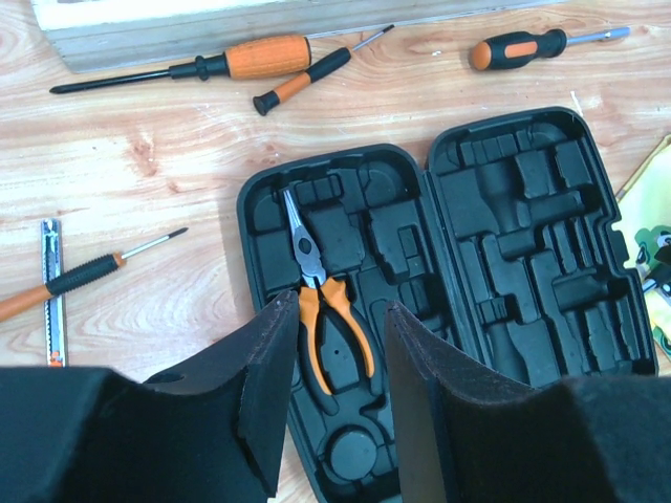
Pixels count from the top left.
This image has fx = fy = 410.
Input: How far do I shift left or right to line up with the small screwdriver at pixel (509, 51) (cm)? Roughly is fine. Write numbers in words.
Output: Right by fourteen centimetres
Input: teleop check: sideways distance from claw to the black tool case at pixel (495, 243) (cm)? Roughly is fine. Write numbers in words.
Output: Right by twelve centimetres
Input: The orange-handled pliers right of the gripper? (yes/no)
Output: No
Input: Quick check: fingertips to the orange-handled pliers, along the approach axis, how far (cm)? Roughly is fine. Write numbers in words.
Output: Eleven centimetres
